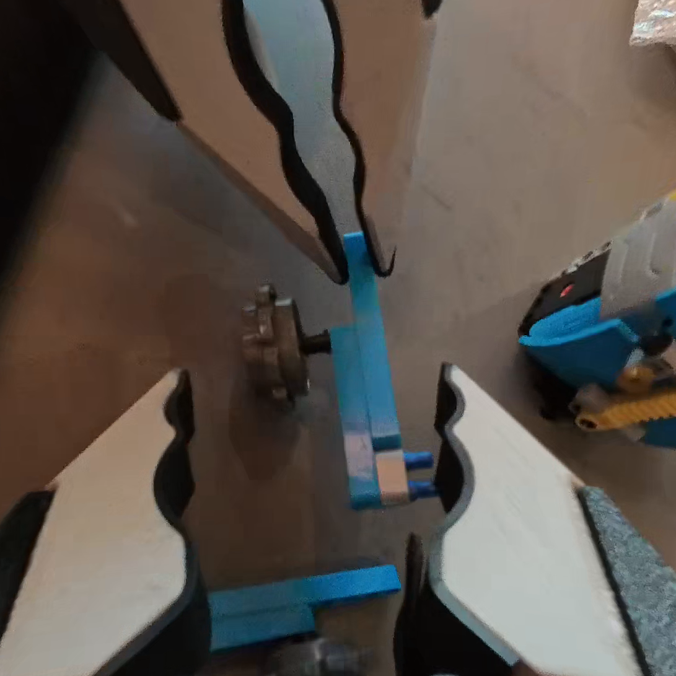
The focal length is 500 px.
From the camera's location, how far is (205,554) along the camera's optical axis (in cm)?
14.8

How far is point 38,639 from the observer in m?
0.058

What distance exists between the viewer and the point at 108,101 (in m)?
0.183

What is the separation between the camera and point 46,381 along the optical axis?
149 mm

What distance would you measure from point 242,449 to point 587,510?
0.356ft

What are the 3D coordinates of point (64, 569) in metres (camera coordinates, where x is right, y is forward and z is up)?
(-0.041, 0.068, -0.035)

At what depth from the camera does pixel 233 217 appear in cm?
18.5

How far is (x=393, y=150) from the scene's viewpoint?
5.34 inches

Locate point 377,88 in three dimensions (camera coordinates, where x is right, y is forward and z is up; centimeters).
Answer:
(0.9, 12.7, 5.6)

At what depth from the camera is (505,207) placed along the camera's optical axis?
0.227 m

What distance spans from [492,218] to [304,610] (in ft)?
0.562

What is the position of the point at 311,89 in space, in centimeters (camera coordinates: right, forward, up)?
(-1.1, 21.1, 9.3)

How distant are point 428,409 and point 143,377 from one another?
0.335ft

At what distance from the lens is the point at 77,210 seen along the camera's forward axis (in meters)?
0.168

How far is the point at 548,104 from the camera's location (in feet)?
0.823
